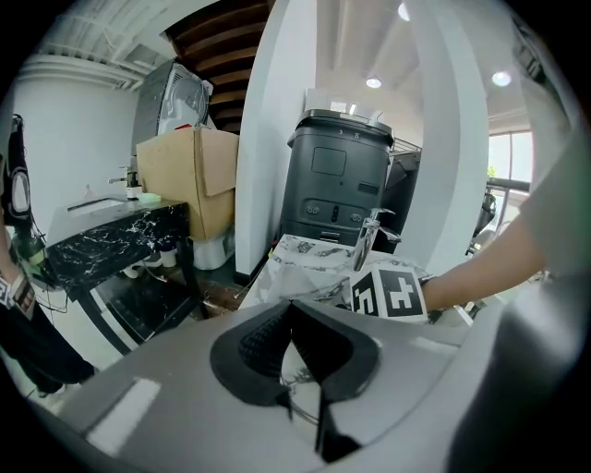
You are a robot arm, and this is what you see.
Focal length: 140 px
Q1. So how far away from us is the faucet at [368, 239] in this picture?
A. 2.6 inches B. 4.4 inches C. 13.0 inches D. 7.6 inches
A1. C

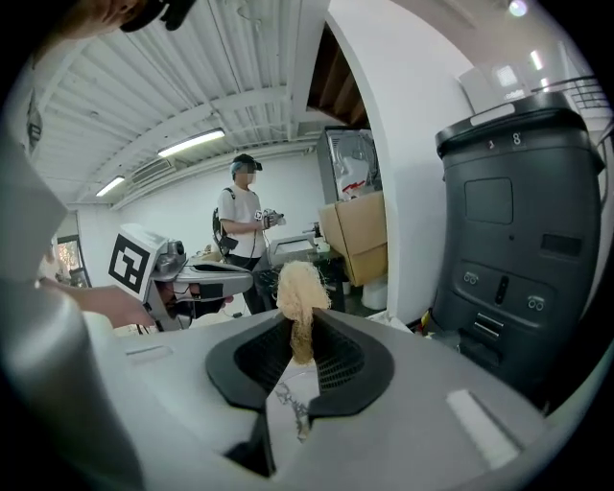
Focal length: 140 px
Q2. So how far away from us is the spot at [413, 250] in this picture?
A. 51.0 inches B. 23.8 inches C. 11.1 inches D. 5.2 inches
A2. B

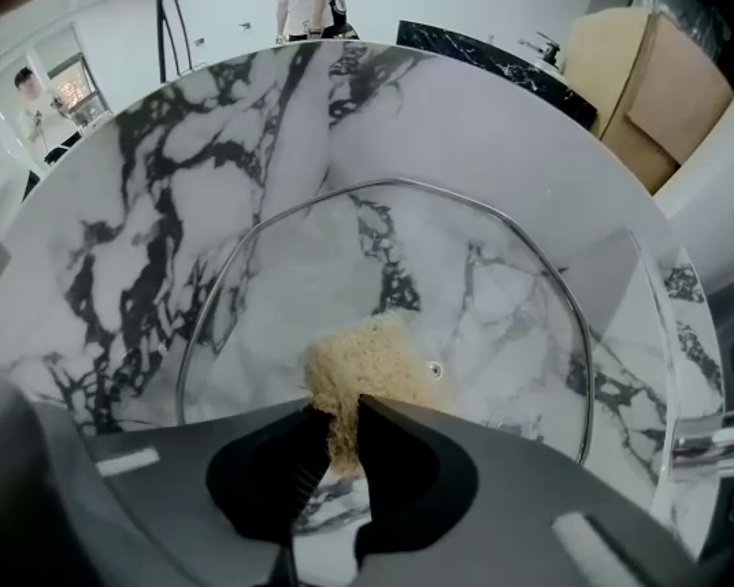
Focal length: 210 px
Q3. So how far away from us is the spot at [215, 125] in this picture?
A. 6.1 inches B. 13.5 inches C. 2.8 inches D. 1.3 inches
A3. C

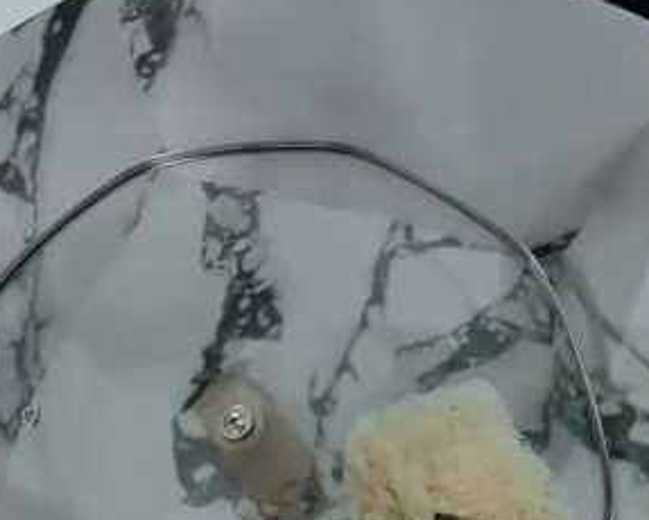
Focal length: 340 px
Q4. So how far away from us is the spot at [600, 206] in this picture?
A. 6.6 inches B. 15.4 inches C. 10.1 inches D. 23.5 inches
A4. A

